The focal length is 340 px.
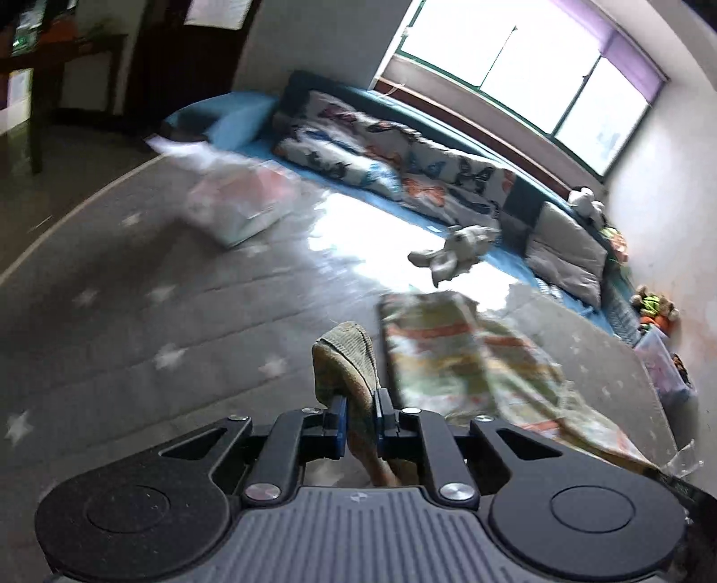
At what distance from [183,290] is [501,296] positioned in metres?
0.461

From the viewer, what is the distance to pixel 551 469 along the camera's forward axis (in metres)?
0.061

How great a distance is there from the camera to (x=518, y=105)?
199.9 centimetres

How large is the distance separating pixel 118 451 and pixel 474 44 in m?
2.799

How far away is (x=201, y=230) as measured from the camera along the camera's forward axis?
336 millimetres

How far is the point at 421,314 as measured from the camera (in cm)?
34.9

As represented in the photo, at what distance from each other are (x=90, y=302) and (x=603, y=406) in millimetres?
695

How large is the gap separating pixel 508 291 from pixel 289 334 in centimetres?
40.8

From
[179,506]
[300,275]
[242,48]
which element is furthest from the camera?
[242,48]

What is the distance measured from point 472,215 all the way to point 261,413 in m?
1.584

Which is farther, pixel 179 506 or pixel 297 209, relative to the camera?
pixel 297 209

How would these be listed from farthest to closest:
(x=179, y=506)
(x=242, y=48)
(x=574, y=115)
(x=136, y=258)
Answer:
(x=574, y=115) → (x=242, y=48) → (x=136, y=258) → (x=179, y=506)

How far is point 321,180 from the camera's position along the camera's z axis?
4.302 feet

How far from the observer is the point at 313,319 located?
1.037ft

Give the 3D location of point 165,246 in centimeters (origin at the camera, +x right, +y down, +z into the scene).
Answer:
(-20.3, -7.1, 29.9)

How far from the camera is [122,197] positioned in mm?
319

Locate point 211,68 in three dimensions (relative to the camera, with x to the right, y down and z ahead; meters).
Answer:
(-0.922, -1.532, 1.490)

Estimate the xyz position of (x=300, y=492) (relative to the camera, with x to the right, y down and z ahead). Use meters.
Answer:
(-0.012, 0.036, 0.061)

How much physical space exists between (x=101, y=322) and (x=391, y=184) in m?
1.394

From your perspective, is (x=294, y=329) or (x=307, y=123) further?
(x=307, y=123)

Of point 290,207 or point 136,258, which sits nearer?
point 136,258

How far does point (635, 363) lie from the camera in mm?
633

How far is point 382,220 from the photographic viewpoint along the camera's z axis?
52.0 centimetres
